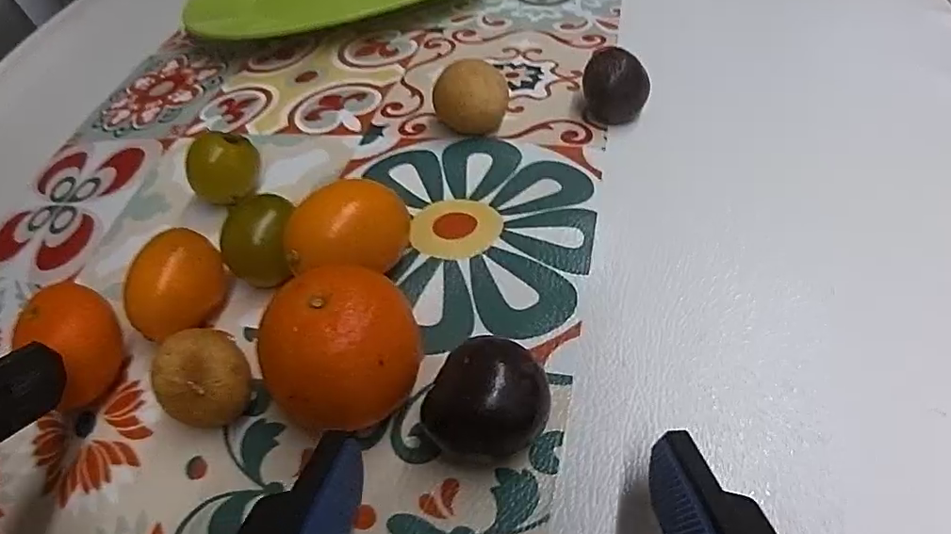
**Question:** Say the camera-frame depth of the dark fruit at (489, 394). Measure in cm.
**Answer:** That's 12.2 centimeters.

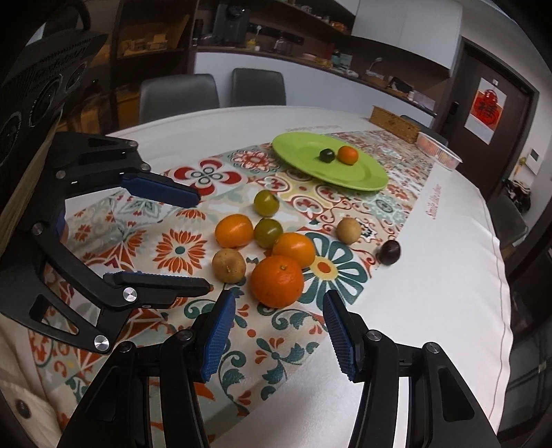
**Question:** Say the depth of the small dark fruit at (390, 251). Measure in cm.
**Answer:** That's 20.9 centimeters.

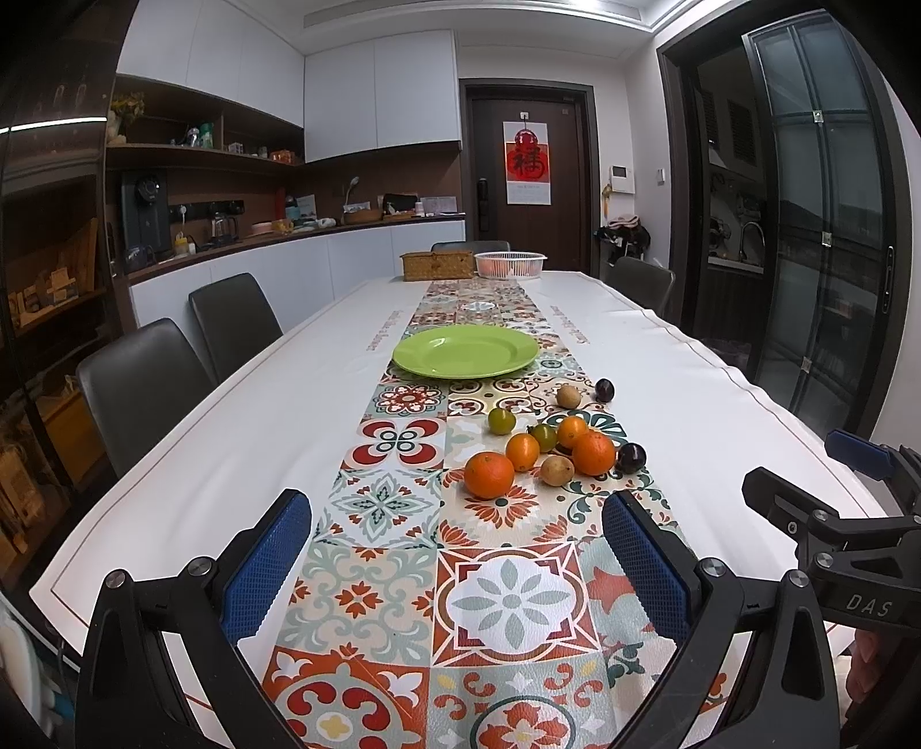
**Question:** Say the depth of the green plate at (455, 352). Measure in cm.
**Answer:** That's 56.5 centimeters.

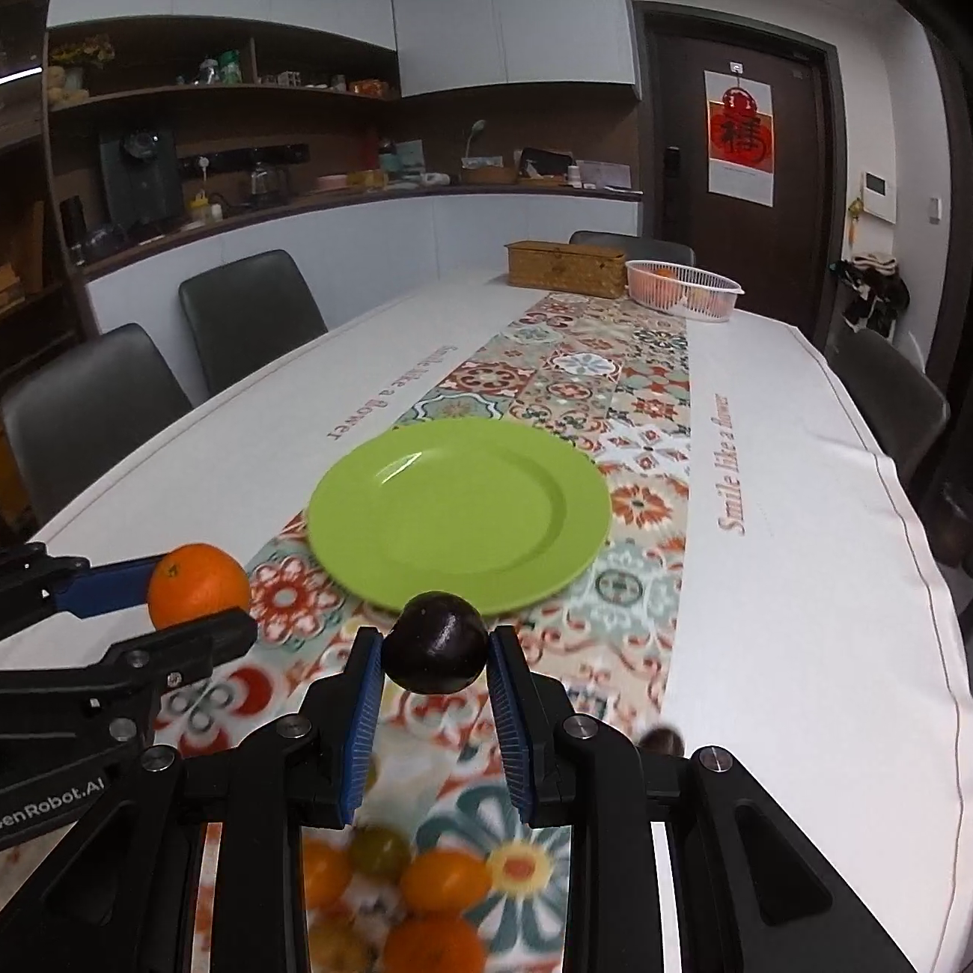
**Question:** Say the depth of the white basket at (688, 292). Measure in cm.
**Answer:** That's 72.9 centimeters.

